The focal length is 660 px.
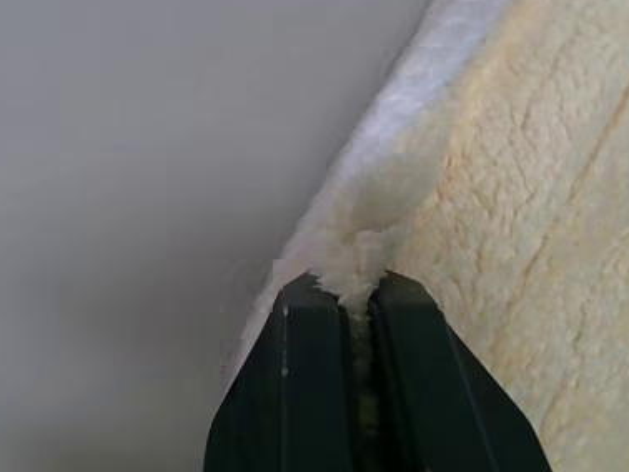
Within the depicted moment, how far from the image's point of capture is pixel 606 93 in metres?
0.116

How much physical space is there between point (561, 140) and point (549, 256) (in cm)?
2.0

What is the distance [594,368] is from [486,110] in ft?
0.141

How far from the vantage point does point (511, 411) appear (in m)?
0.069

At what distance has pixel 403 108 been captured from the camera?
0.105 metres

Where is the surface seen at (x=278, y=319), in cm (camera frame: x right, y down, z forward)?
(-0.4, 1.0, 7.7)

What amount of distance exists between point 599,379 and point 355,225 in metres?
0.045

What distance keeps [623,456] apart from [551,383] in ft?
0.050

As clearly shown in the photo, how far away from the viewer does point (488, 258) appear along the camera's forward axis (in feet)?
0.326

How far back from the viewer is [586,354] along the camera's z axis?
0.101 metres

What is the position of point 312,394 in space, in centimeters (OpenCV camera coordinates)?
(0.0, 1.6, 6.7)

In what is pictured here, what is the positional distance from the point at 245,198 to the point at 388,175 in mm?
58

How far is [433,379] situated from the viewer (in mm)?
69

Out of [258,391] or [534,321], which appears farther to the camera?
[534,321]

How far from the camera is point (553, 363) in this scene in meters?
0.099

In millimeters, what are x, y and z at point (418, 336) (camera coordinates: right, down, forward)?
(12, 11, 74)

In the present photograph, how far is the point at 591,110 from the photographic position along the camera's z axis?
0.371ft

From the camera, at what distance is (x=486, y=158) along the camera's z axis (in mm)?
103

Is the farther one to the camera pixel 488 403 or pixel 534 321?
pixel 534 321

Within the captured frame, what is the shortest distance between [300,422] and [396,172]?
0.152 feet
